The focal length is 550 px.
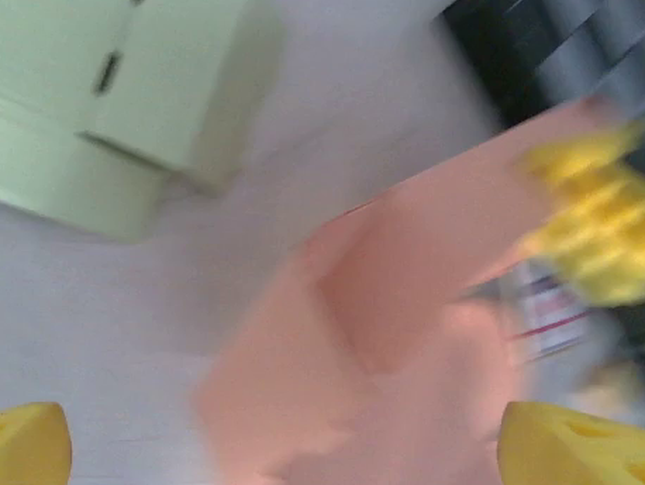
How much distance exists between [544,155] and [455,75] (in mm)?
177

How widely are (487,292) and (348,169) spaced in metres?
0.131

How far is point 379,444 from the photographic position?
31.8cm

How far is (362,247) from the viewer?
0.514 ft

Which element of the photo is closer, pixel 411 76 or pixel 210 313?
pixel 210 313

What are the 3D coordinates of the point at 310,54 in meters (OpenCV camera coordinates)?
(-0.007, -0.104, 0.302)

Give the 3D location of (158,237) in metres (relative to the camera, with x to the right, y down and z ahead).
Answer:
(-0.077, -0.002, 0.253)

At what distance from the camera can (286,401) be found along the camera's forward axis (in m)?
0.160

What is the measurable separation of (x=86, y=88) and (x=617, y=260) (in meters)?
0.207

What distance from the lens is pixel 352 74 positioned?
31.8 cm

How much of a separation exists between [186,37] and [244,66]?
3.8cm

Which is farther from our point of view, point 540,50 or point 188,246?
point 540,50

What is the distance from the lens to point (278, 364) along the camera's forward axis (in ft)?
0.522

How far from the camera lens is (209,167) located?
10.12 inches

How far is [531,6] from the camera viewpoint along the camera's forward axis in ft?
1.120

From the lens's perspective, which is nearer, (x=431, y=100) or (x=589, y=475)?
(x=589, y=475)

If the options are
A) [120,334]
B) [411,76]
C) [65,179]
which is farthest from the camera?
[411,76]

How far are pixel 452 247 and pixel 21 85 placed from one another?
0.171 meters

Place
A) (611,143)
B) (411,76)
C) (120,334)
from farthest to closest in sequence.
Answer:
(411,76), (120,334), (611,143)

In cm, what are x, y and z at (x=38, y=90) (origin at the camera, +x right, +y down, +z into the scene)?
(-11.1, -6.0, 20.7)

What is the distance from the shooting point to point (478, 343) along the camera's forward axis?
36.3cm

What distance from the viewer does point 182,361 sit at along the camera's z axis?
0.257 m

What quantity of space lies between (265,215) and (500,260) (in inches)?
5.84
